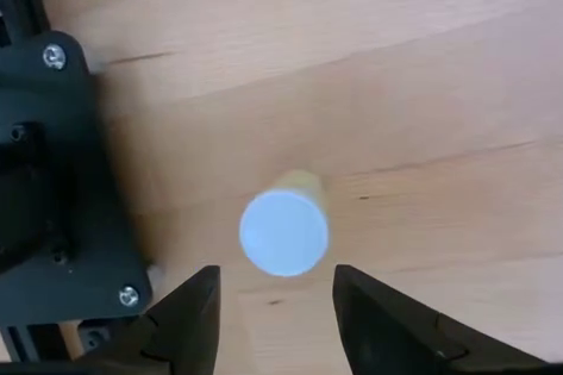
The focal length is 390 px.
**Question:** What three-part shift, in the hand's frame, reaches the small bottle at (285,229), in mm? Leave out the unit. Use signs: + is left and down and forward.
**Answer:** [-3, -15, 6]

